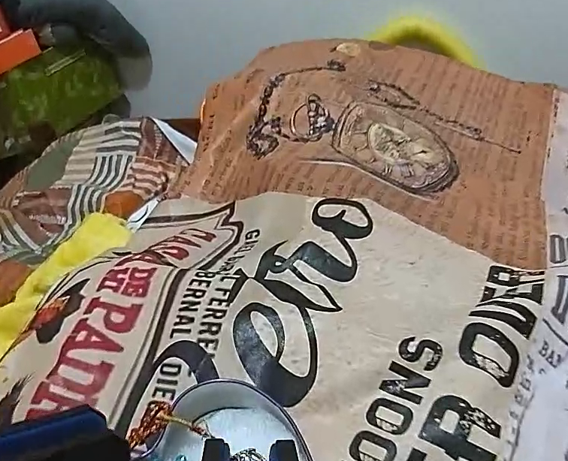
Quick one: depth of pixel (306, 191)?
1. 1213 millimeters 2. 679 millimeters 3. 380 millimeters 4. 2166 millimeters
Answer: 3. 380 millimeters
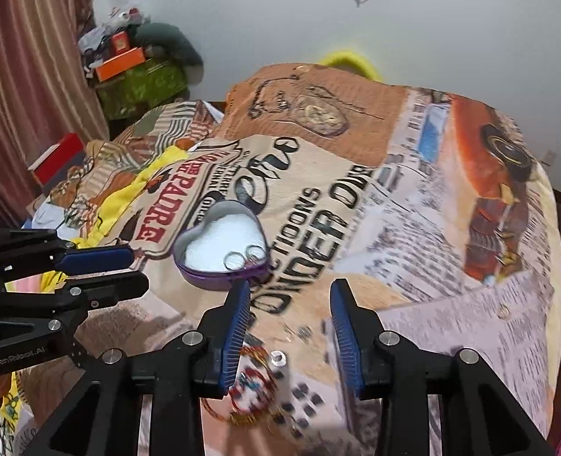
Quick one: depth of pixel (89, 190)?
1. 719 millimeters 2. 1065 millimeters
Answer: 1. 719 millimeters
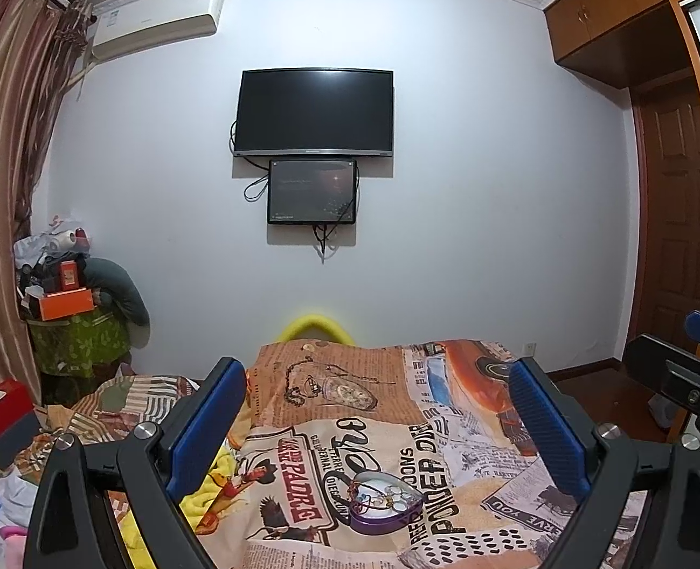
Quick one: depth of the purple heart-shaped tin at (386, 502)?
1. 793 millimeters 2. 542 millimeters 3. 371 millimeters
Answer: 3. 371 millimeters
